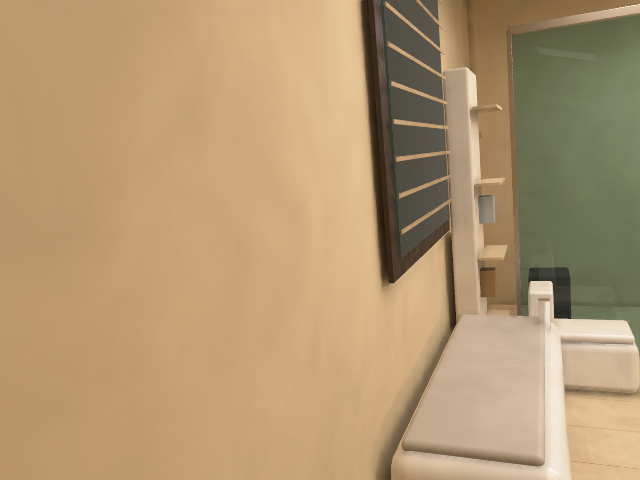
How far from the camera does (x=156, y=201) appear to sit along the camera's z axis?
0.902 meters

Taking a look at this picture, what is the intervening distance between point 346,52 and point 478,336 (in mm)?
1770

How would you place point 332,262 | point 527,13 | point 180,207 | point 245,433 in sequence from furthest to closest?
point 527,13, point 332,262, point 245,433, point 180,207

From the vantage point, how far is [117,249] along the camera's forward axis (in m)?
0.817

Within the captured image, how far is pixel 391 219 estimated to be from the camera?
207.3cm

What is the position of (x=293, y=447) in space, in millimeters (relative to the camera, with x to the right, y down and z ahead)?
(-66, 517, 1352)

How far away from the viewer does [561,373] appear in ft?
8.328

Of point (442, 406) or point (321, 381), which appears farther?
point (442, 406)

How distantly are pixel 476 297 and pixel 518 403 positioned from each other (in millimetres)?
1268

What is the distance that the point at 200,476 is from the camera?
0.993 meters

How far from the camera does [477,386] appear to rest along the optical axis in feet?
7.587

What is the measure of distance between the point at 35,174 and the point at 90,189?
0.297 ft

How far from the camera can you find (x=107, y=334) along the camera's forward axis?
79.4cm

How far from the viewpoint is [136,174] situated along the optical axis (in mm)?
860

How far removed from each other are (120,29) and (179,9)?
6.83 inches

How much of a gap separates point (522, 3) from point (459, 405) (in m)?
3.795

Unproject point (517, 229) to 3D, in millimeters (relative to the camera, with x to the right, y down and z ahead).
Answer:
(1366, -73, 3752)

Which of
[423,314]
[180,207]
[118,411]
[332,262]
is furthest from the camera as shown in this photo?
[423,314]

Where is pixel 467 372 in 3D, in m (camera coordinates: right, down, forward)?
(0.670, 0.602, 2.465)

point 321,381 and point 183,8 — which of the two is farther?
point 321,381

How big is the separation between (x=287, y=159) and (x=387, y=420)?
1235 millimetres

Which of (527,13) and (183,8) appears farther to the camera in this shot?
(527,13)

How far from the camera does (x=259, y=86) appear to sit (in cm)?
124.1
